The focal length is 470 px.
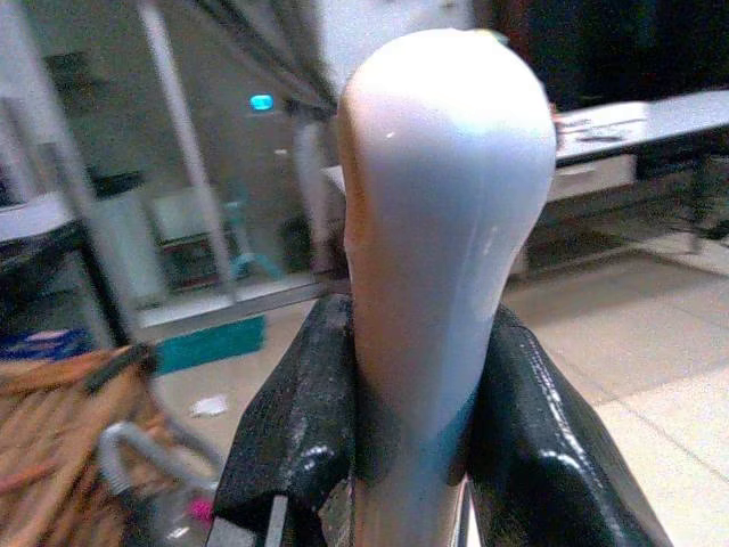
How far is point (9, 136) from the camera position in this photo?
121.7 centimetres

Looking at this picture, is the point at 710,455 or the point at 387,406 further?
the point at 710,455

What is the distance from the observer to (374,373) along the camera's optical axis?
0.07 meters

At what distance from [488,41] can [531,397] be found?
0.05 meters

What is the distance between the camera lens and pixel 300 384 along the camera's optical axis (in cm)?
6.4

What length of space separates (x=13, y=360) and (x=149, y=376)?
299 mm

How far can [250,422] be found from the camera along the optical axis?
0.208 feet

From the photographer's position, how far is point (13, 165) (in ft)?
3.96

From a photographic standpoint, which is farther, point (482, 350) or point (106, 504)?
point (106, 504)

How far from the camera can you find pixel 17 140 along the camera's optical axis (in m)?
1.24

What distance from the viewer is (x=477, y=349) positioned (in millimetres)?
64

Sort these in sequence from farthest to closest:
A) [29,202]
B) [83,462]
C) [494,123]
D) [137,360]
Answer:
[29,202], [137,360], [83,462], [494,123]

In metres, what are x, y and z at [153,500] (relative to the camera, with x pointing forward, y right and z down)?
(0.805, -0.383, 0.398)

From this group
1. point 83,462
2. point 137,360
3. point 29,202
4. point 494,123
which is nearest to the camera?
point 494,123

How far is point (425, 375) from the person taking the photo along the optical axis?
0.06m

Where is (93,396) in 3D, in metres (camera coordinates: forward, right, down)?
(0.863, -0.523, 0.229)

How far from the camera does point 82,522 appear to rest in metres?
0.82

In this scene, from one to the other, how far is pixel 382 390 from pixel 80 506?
1.02 metres

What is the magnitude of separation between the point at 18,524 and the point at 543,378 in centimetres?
78.0

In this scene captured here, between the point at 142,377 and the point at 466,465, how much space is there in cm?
110.5

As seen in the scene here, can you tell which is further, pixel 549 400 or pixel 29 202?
pixel 29 202

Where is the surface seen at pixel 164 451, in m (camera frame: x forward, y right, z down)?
(0.952, -0.428, 0.368)

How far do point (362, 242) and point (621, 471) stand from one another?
0.142ft
